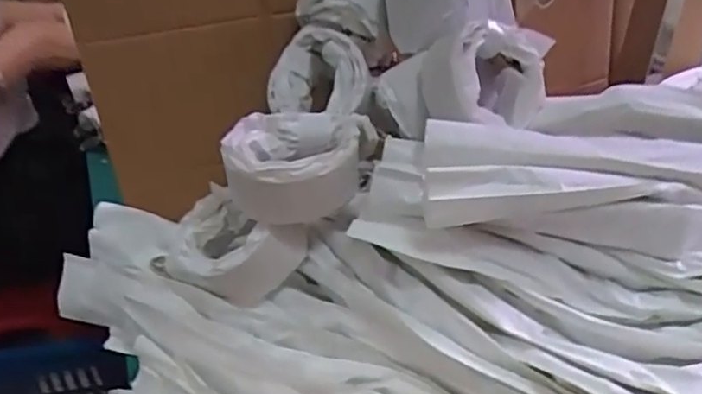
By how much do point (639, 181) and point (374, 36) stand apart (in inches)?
10.76

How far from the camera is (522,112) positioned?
1.676 ft

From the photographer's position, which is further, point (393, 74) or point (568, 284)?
point (393, 74)

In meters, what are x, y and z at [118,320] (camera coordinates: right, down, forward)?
(-0.195, 0.105, 0.569)

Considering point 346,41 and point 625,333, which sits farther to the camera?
point 346,41

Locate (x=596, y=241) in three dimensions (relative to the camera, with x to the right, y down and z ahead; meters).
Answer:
(0.177, 0.032, 0.454)

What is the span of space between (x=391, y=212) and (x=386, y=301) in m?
0.067

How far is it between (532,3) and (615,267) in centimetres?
24.9

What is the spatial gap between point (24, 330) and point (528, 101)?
95.6 centimetres

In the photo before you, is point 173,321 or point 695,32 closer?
point 173,321

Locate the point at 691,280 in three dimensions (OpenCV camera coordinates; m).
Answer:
(0.234, 0.057, 0.426)

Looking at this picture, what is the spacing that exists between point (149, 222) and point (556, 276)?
392mm

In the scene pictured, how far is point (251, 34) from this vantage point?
0.640 metres

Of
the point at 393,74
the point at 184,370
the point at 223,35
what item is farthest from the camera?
the point at 223,35

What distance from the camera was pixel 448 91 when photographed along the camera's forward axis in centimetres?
48.2

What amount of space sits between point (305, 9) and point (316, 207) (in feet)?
0.673

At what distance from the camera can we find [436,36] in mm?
530

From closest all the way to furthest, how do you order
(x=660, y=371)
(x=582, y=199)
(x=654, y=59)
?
(x=660, y=371)
(x=582, y=199)
(x=654, y=59)

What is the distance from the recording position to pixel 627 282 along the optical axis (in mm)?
458

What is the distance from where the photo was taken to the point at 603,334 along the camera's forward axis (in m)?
0.411

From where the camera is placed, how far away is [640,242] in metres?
0.445

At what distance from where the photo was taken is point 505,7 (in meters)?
0.553

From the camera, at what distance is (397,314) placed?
0.469 meters
